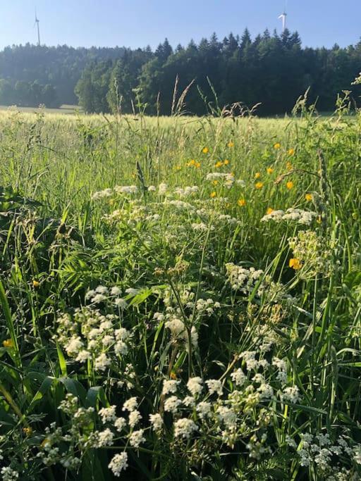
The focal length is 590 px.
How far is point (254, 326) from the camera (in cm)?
72.0
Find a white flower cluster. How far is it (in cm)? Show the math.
Pixel: (92, 336)
Edge pixels: (58, 326), (128, 348)
Size in pixels = √((128 - 58)² + (348 - 326)²) = 73 px
Actual size ≈ 8.0 cm
Depth = focal length · actual size / size in pixels = 590 · 8.0 / 73 = 64.7 cm
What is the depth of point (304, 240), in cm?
71.3
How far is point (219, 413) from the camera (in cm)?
59.2
